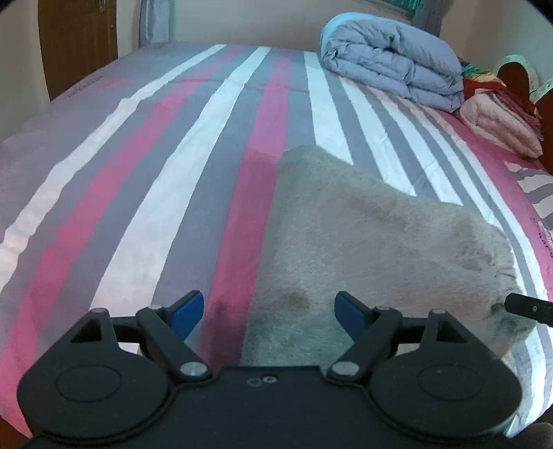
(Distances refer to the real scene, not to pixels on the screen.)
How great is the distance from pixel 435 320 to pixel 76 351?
4.84 inches

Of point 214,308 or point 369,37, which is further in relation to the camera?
point 369,37

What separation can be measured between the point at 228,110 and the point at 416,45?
69.5 centimetres

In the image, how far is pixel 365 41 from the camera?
2.054ft

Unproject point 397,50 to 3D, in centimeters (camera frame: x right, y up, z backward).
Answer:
(42.6, 61.2, -61.7)

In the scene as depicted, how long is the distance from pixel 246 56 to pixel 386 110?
1.777ft

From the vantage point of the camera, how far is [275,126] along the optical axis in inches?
15.80

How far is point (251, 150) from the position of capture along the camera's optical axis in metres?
0.345

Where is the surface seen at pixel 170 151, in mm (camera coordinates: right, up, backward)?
(-136, 115, -325)

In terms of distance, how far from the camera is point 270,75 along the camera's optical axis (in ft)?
1.972

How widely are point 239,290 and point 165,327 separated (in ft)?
0.433

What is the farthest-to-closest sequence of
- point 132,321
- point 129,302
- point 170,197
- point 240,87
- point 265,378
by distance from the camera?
point 240,87 > point 170,197 > point 129,302 > point 132,321 > point 265,378

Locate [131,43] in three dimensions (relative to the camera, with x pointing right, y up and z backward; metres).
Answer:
(-0.997, 1.380, -1.278)

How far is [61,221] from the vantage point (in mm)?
227

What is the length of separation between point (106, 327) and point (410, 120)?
27.90 inches

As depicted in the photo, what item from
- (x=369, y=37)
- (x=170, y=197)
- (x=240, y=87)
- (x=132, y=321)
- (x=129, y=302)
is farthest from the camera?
(x=369, y=37)

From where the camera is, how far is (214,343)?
0.179 meters

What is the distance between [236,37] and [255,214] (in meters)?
1.604

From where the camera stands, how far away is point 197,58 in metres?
0.708

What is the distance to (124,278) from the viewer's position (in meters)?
0.201

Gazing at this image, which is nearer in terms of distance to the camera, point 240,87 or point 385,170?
point 385,170

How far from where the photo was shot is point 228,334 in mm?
186

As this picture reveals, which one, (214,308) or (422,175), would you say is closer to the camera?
(214,308)
